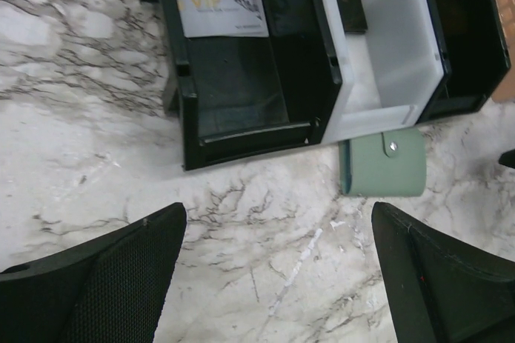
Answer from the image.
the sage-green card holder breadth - 0.066 metres.
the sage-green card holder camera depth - 0.336 metres.
